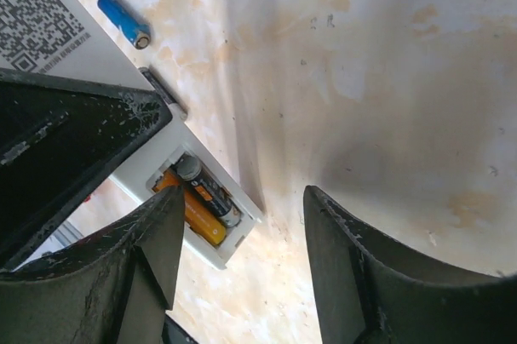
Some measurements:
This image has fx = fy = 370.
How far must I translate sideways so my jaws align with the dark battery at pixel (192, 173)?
2.1 centimetres left
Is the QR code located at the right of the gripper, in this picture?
No
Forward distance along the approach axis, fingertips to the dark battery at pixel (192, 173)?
~1.0 centimetres
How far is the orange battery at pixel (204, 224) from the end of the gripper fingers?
~2.6 centimetres
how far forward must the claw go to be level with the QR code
~2.1 centimetres
